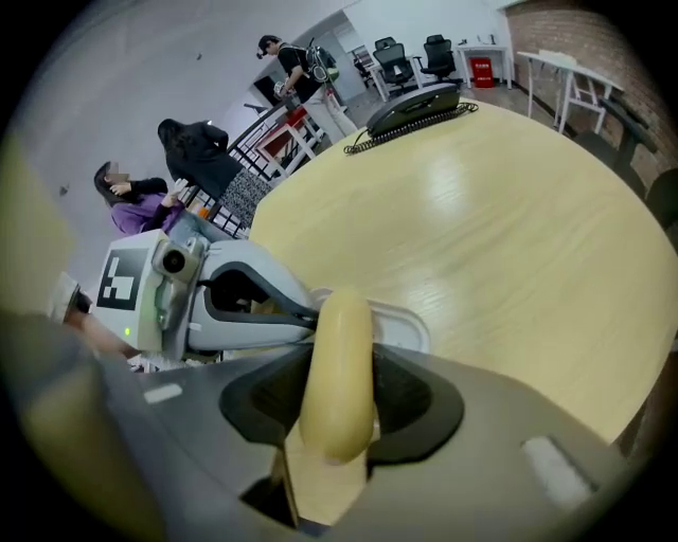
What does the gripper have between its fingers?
A smooth, pale yellow, elongated object
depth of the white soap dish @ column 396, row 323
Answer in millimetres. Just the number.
115
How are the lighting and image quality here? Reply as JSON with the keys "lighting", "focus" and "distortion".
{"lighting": "bright indoor light with a soft glare on the tabletop", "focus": "slightly soft", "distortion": "strong fisheye curve with dark corners"}
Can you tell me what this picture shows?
A fisheye view over a gripper holding a yellow elongated object above a light wooden table, with another gripper device beside it, a black desk phone on the table, and people and office chairs in the background.
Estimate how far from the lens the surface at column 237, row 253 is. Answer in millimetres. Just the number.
115
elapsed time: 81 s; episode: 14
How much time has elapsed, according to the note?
The elapsed time is 81 seconds.
